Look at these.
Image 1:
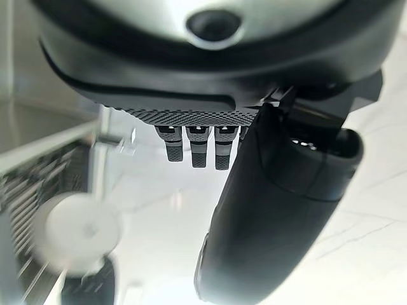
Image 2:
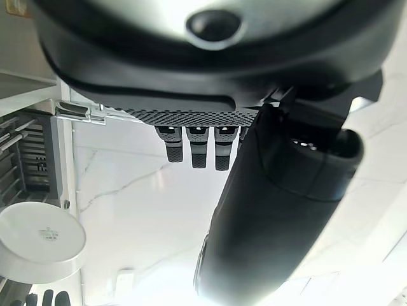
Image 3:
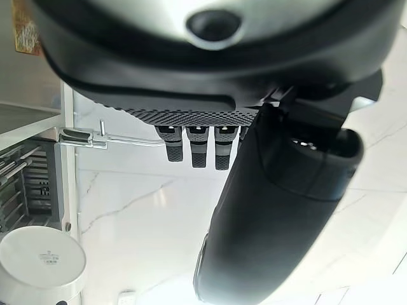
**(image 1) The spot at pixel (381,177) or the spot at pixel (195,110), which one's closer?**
The spot at pixel (195,110)

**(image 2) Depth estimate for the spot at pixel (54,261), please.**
32.1 centimeters

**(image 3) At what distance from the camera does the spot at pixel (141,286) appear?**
87.9 centimeters

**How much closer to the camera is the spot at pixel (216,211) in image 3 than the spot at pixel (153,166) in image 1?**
59.9 centimeters

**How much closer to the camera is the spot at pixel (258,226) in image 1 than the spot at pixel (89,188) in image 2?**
58.8 centimeters

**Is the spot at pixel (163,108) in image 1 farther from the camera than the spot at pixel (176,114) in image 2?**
No

